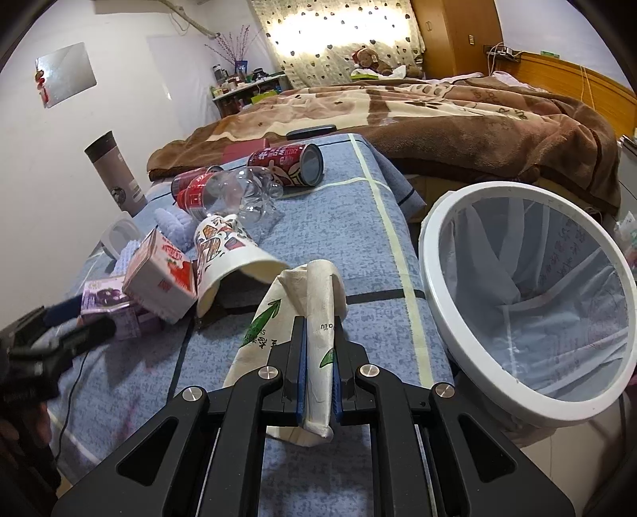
Question: Guess how far the surface at (295,184) is from the lens. Roughly is fine. Reply in plain English.
Answer: Approximately 27 cm.

Question: If I drew a straight line from the surface at (460,153) to the surface at (108,264), how long would it be? Roughly is fine. Reply in plain English.
Answer: 74 cm

Question: Which sits in front relative to the camera, the surface at (321,327) or the surface at (460,153)? Reply in plain English.
Answer: The surface at (321,327), it seems.

